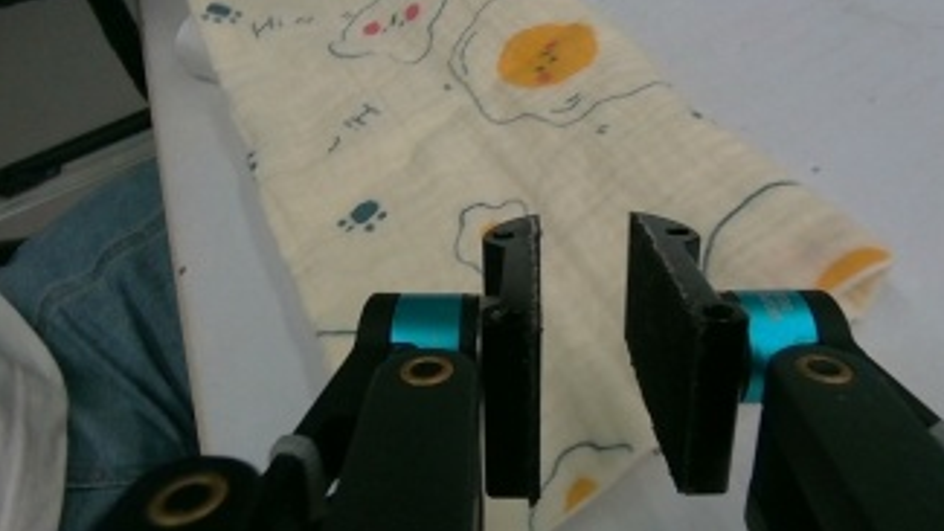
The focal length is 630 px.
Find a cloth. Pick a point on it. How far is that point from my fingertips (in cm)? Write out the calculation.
Where the fingertips would meet: pixel (569, 282), depth ≈ 11.2 cm
Cloth: pixel (448, 103), depth ≈ 24.6 cm
Forward = object depth − fingertip depth = 24.6 − 11.2 = 13.4 cm
Right of the fingertips ≈ -3.6 cm
Down from the fingertips ≈ -6.2 cm
Straight-line distance = √(forward² + right² + down²) = √(13.4² + (-3.6)² + (-6.2)²) = 15.2 cm
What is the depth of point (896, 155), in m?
0.19
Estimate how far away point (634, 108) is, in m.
0.20
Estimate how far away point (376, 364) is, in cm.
7.6
